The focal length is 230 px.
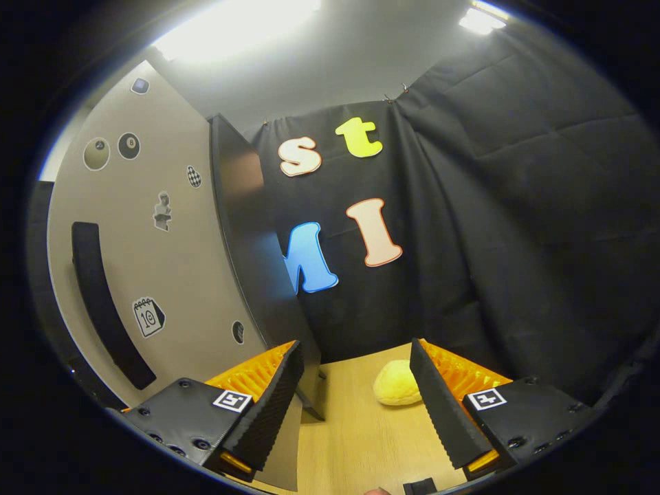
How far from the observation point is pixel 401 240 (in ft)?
2.624

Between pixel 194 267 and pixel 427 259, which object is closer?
pixel 194 267

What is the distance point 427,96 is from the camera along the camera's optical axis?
0.625 m

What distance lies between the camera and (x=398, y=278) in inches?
31.47

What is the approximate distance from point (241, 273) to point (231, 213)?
0.125 meters

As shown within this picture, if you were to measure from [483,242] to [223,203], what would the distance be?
0.728 m

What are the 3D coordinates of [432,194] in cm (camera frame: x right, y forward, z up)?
(37.4, 73.7, 22.9)

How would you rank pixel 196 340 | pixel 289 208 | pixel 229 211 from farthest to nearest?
pixel 289 208, pixel 229 211, pixel 196 340

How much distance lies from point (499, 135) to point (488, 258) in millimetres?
449

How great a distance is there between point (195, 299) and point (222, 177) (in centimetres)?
25.2

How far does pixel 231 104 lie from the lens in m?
0.923

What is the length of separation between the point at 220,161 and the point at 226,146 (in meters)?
0.078

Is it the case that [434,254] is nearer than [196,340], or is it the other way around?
[196,340]

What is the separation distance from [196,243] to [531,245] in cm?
77.6

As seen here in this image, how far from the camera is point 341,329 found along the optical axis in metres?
0.825

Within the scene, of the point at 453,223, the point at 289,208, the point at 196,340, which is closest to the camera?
the point at 196,340

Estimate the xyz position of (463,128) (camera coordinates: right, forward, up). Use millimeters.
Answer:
(427, 533, 461)

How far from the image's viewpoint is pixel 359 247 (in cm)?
82.5

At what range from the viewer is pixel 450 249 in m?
0.707

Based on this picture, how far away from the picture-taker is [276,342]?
39.5cm

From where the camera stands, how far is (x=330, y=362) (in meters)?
0.826

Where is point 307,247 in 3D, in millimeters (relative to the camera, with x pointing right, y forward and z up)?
(-86, 840, -1)
